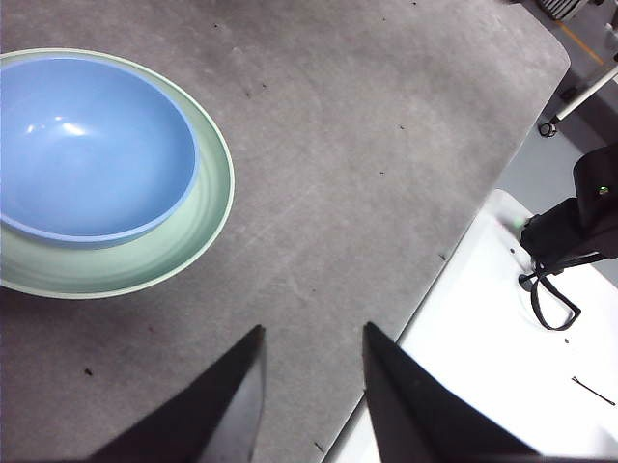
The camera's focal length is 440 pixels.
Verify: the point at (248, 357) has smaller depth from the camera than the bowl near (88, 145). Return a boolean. True
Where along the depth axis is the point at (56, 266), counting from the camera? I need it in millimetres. Approx. 250 mm.
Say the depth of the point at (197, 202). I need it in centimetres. Approx. 30.9 cm.
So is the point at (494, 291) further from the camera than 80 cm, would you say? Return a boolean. False
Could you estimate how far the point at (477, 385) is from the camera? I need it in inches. Approx. 15.2 in.
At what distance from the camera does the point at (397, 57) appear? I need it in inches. Approx. 22.2 in.
